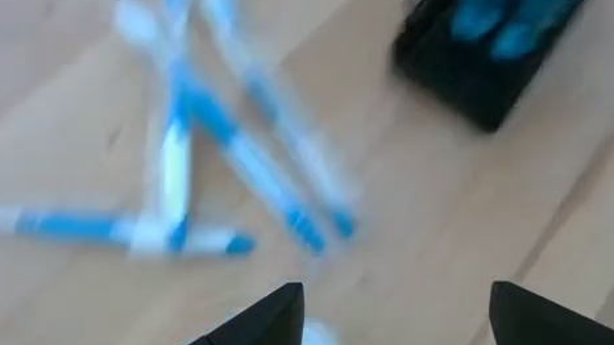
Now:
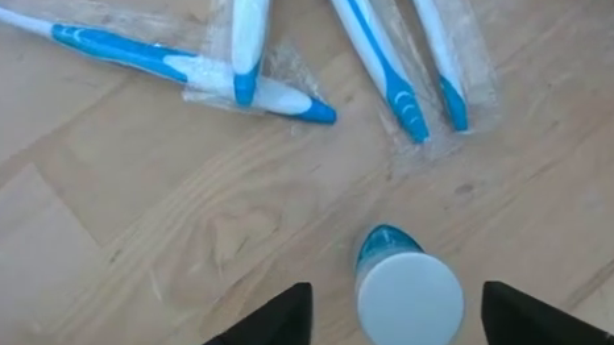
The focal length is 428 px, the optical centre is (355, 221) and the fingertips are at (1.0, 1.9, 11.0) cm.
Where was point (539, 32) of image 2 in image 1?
[390, 158]
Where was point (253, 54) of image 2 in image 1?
[182, 210]
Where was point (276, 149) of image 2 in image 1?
[210, 278]
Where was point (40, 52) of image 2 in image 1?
[5, 241]
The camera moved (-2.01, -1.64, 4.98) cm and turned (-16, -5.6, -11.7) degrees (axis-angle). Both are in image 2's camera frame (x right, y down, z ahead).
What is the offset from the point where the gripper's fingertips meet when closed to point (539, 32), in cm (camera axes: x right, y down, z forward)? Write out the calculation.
Same point in image 1: (390, 158)
Lens distortion: small
With the camera's turn undone = (390, 158) rotated by (16, 5.6, 11.7) degrees = (464, 40)
Parallax in x = 464 - 539 = -75 px
Pixels from centre = 464 - 355 = 109 px
Depth = (focal length × move right - pixels from centre × move ahead) / parallax = (428 × (-2.01) - 109 × 4.98) / (-75) = (-860.28 - 542.82) / (-75) = -1403.1 / (-75) = 18.7 cm
Right of the camera ≈ 8.1 cm
Down from the camera ≈ -8.4 cm
From the fingertips = (right, down, depth) - fingertips = (8.1, -8.4, 18.7) - (1.0, 1.9, 11.0) = (7.1, -10.3, 7.7) cm
Between the fingers? no
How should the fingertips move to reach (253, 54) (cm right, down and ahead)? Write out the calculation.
Same point in image 1: (182, 210)
Lens distortion: small, but the shift is too small to rely on once the turn is undone
Estimated depth ≈ 17.1 cm
Right of the camera = (x - centre x) × depth / focal length = (253 - 355) × 17.1 / 428 = -4.1 cm
Down from the camera = (y - centre y) × depth / focal length = (54 - 221) × 17.1 / 428 = -6.7 cm
From the fingertips = (right, down, depth) - fingertips = (-4.1, -6.7, 17.1) - (1.0, 1.9, 11.0) = (-5.1, -8.6, 6.1) cm
Between the fingers? no
